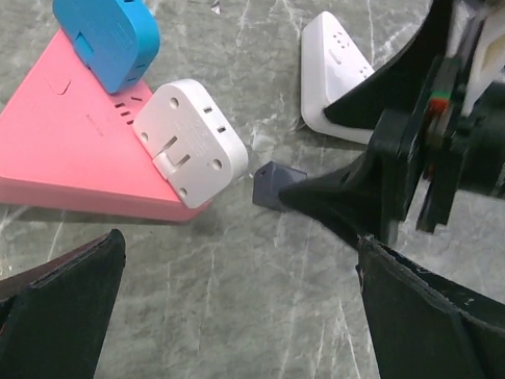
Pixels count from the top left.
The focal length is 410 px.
Which of the dark grey plug at (x=274, y=177) or the white plug at (x=181, y=128) would come nearer the other if slid rightward in the camera's view?

the white plug

Taking error as where the robot ended minus where it should be, in image x increasing rightward: if it should be at the dark grey plug at (x=274, y=177) but ended at the white plug at (x=181, y=128), is the error positive or negative?

negative

